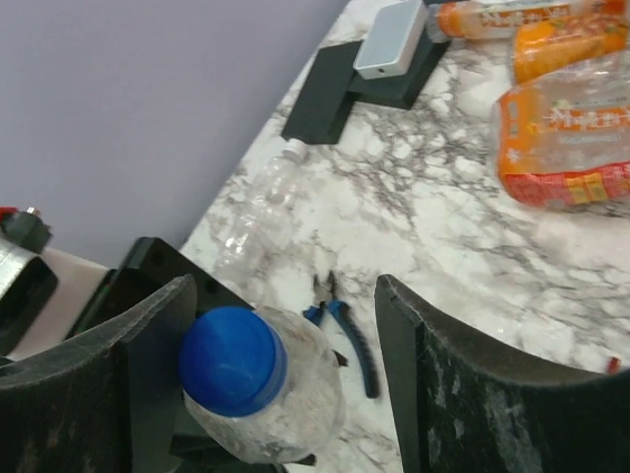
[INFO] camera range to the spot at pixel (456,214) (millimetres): 454
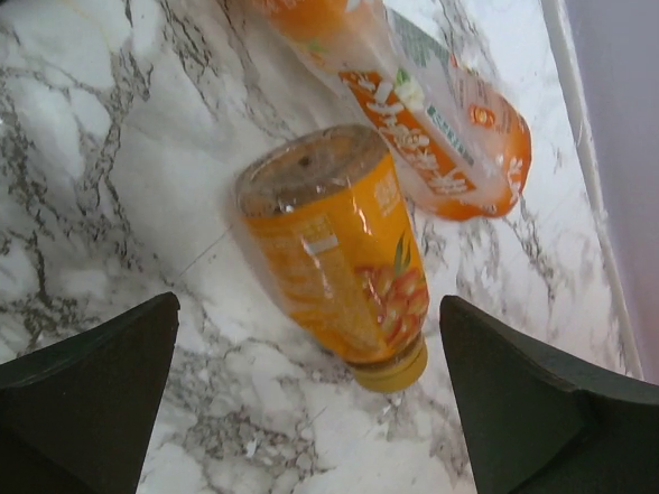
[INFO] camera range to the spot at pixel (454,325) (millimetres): 130
